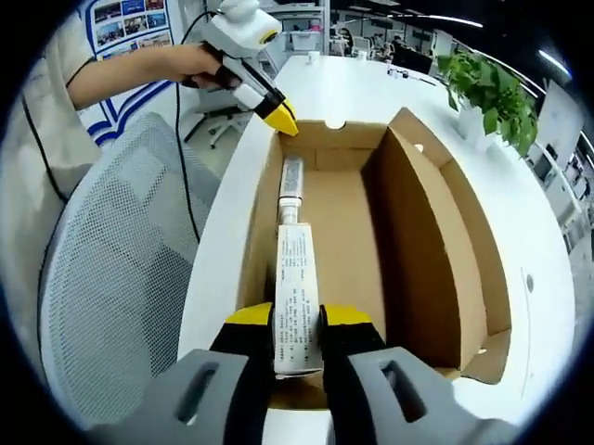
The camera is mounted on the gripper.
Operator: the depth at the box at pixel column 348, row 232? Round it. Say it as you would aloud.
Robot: nine inches
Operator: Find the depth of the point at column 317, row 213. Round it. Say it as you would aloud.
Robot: ten inches
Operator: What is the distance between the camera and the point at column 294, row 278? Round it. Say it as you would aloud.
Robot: five inches
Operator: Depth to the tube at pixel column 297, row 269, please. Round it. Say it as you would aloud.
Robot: five inches
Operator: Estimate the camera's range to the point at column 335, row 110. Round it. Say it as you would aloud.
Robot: seventeen inches
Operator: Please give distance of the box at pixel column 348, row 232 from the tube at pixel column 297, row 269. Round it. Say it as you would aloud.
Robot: five inches
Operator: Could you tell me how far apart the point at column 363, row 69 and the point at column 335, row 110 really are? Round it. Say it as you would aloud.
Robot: twenty-nine inches
